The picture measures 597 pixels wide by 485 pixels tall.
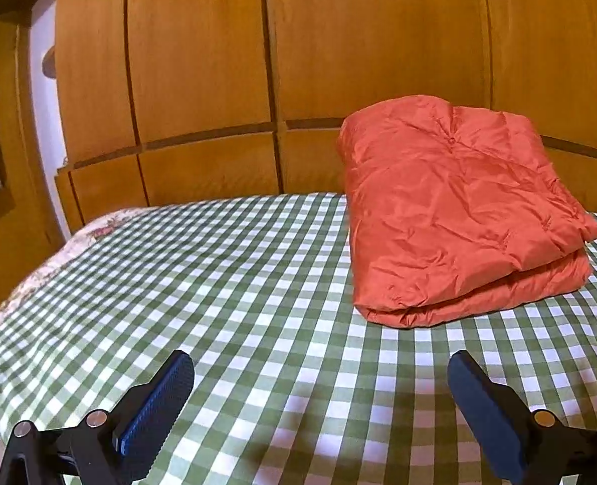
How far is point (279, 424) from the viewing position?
186 millimetres

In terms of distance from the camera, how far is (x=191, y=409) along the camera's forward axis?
202mm

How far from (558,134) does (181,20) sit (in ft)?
2.554

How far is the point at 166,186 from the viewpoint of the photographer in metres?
0.679

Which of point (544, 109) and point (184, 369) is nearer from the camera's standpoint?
point (184, 369)

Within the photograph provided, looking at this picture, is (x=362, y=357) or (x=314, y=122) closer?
(x=362, y=357)

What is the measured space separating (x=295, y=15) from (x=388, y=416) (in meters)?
0.598

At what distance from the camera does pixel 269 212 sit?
1.723 ft

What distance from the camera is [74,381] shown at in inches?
9.26

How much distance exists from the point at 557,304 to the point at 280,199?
0.477 meters

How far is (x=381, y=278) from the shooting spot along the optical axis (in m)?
0.241

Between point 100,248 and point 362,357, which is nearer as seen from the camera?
point 362,357

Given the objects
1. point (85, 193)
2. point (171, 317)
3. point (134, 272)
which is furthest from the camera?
point (85, 193)

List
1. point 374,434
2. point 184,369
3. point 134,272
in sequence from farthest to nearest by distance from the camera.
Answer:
point 134,272 > point 374,434 > point 184,369

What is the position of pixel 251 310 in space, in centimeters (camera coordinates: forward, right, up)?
(30.7, -4.8, -6.9)

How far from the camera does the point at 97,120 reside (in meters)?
0.628

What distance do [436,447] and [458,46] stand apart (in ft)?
1.842

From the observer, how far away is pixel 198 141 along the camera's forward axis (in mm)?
610

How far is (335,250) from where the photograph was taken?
387 millimetres

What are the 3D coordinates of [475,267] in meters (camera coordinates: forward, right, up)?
(0.212, 0.138, -0.018)

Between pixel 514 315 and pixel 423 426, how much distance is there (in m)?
0.153

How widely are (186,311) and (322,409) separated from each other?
19.5cm

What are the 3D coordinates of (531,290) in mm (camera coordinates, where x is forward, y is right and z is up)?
(230, 222, -42)
